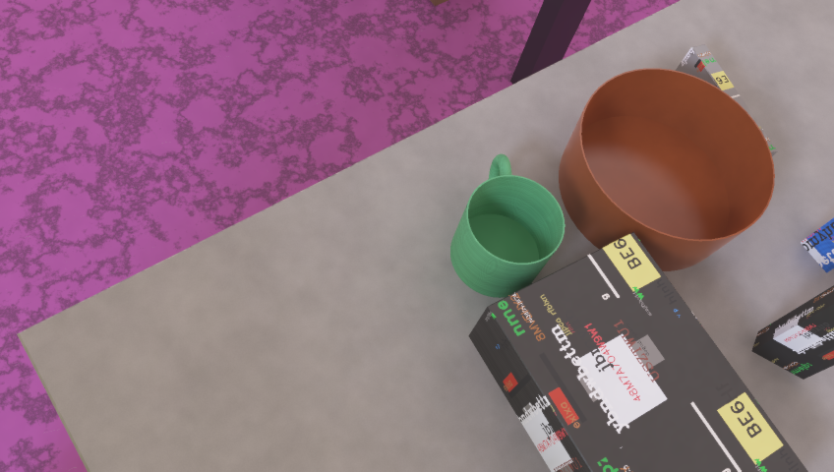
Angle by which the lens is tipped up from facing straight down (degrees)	28
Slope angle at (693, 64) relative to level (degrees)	90
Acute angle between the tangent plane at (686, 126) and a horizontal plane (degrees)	87
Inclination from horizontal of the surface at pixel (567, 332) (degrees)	0
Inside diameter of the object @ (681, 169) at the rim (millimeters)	169
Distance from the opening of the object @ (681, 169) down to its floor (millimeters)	66
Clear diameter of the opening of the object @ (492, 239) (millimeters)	76
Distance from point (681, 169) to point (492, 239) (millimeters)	206
